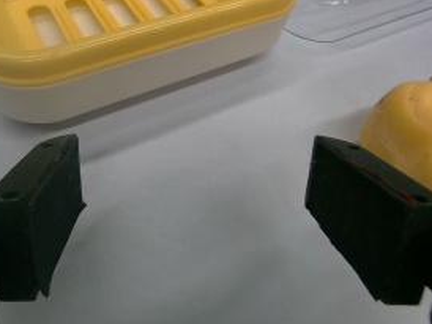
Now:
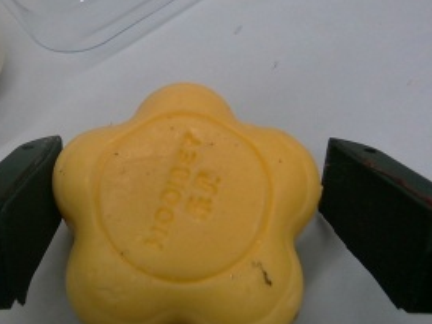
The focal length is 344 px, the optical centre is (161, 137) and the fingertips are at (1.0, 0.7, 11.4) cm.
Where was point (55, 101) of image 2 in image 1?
[310, 71]
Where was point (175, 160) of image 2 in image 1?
out of view
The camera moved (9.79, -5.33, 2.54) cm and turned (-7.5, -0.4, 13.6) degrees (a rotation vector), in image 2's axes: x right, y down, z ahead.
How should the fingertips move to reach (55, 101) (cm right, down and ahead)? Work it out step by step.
In image 1: (310, 71)
Lens distortion: small
Corrected for the turn = (310, 71) rotated by (7.5, 0.4, -13.6) degrees = (293, -13)
Shift in x = 293 - 55 = 238 px
Pixels from centre = 293 - 161 = 132 px
Depth = (focal length * move right - pixels from centre * move ahead) / shift = (344 * 9.79 - 132 * 2.54) / 238 = (3367.76 - 335.28) / 238 = 3032.48 / 238 = 12.7 cm
Right of the camera = (x - centre x) * depth / focal length = (55 - 161) * 12.7 / 344 = -3.9 cm
Down from the camera = (y - centre y) * depth / focal length = (101 - 137) * 12.7 / 344 = -1.3 cm
From the fingertips = (right, down, depth) - fingertips = (-3.9, -1.3, 12.7) - (1.0, 0.7, 11.4) = (-4.9, -2.0, 1.3) cm
If I closed now, would that point be between the fingertips? no
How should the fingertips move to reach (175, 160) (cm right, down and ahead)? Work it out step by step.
In image 1: out of view, so can't triangulate
Depth: about 7.6 cm
Right of the camera = (x - centre x) * depth / focal length = (175 - 161) * 7.6 / 344 = 0.3 cm
Down from the camera = (y - centre y) * depth / focal length = (160 - 137) * 7.6 / 344 = 0.5 cm
From the fingertips = (right, down, depth) - fingertips = (0.3, 0.5, 7.6) - (1.0, 0.7, 11.4) = (-0.7, -0.2, -3.8) cm
If I closed now, would that point be between the fingertips? maybe
